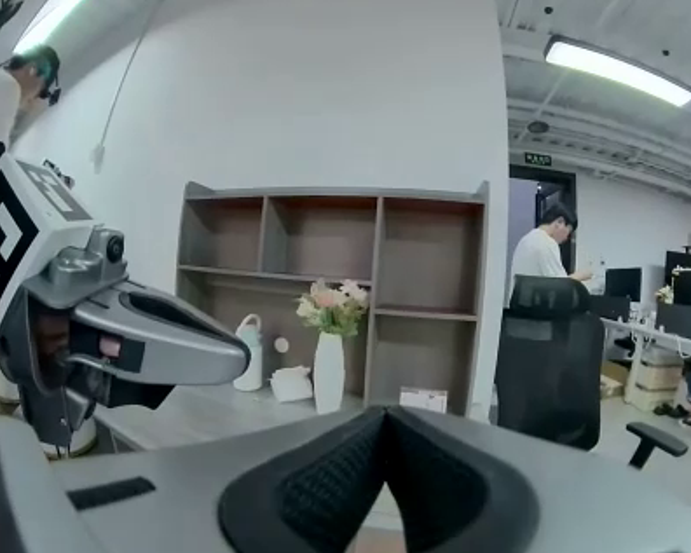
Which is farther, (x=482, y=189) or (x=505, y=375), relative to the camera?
(x=505, y=375)

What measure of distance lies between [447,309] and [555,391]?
622 mm

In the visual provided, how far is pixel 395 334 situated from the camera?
2.388ft

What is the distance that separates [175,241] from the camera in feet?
3.053

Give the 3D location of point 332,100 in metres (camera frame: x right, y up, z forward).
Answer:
(-0.057, 0.575, 0.774)

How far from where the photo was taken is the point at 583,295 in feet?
2.582

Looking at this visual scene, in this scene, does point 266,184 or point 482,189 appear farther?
point 266,184

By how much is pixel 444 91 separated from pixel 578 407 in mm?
1230

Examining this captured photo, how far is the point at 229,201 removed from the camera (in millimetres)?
766

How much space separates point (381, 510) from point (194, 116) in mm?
1347

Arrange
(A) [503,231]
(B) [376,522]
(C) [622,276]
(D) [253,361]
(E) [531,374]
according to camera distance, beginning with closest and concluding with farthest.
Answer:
1. (B) [376,522]
2. (A) [503,231]
3. (D) [253,361]
4. (E) [531,374]
5. (C) [622,276]

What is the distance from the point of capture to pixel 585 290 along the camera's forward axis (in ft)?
2.584

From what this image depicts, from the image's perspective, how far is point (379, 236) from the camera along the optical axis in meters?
0.617

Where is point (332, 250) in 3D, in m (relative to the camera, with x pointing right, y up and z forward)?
(-0.039, 0.077, 0.773)

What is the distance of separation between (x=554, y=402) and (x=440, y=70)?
4.107ft

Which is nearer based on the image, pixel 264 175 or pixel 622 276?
pixel 264 175

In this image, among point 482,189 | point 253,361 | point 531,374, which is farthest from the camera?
point 531,374

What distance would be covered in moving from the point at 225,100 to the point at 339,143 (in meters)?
0.534

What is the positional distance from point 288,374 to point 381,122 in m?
0.778

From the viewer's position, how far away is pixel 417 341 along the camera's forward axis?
2.332ft

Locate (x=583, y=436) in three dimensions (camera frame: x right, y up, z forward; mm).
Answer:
(891, -629, 660)

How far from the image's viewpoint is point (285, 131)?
2.674 ft

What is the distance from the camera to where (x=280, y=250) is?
30.48 inches
